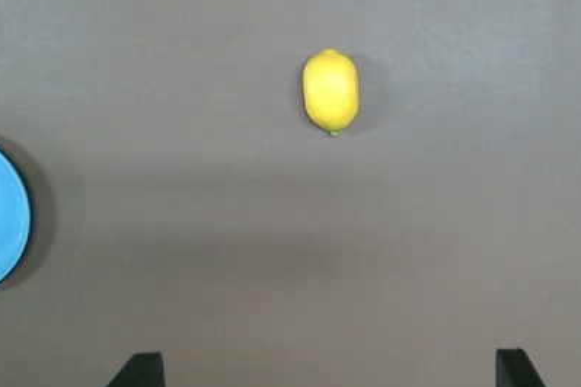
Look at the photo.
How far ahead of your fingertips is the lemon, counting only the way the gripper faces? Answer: I'd say 426 mm.
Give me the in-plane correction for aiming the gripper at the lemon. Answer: Shift 24 mm to the left and 87 mm up.
